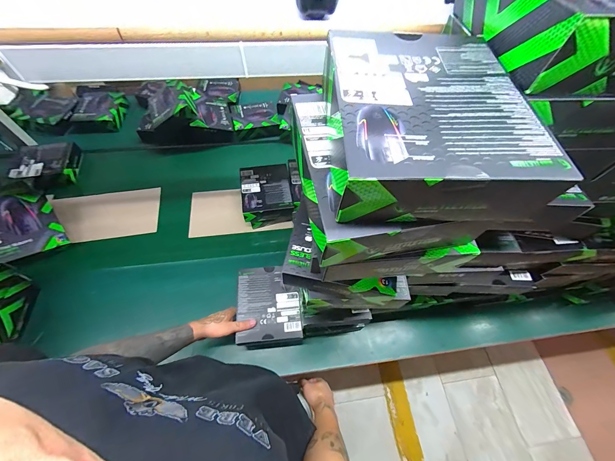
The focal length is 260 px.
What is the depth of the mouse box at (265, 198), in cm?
86.6
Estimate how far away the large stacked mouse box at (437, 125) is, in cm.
23.1
